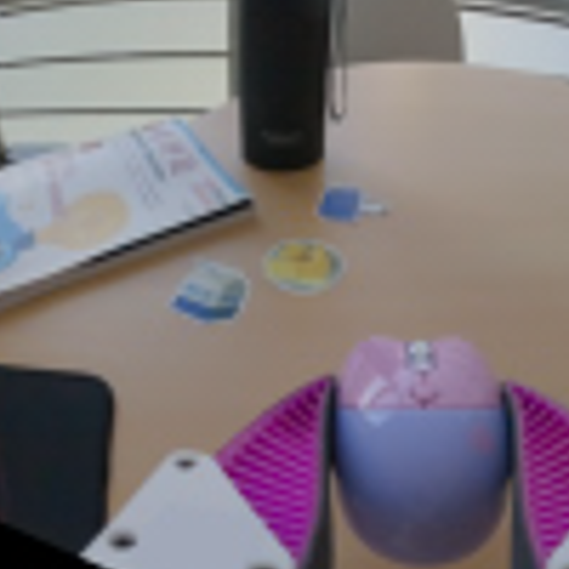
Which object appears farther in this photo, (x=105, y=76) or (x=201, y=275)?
(x=105, y=76)

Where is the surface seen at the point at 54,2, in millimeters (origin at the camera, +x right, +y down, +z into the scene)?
(-917, -933, 1450)

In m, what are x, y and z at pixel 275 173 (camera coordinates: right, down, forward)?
(-0.009, -0.098, 0.441)

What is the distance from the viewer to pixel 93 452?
0.238m

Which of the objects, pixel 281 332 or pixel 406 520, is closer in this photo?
pixel 406 520

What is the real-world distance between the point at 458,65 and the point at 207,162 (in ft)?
1.572

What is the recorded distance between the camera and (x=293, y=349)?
29.3cm

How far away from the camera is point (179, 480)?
104mm

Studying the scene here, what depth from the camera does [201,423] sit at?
256 millimetres

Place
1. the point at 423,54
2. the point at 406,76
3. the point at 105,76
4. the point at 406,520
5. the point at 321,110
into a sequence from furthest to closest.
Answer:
the point at 105,76
the point at 423,54
the point at 406,76
the point at 321,110
the point at 406,520

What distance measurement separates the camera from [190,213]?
0.378 metres

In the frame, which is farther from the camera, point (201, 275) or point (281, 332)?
point (201, 275)

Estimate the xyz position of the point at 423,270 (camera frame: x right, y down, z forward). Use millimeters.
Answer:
(97, -9, 339)

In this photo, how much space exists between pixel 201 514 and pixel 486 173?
43.3cm

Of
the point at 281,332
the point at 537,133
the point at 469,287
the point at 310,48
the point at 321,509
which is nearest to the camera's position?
the point at 321,509

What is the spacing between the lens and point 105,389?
0.881 feet

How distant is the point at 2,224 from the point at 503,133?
52.7cm

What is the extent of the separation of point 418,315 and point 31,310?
0.872 ft

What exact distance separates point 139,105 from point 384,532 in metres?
1.805

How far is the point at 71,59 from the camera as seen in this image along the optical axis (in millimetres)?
1550

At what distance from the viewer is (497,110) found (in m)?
0.556

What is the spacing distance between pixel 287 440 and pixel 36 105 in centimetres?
201.9

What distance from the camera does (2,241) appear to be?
35.7 centimetres
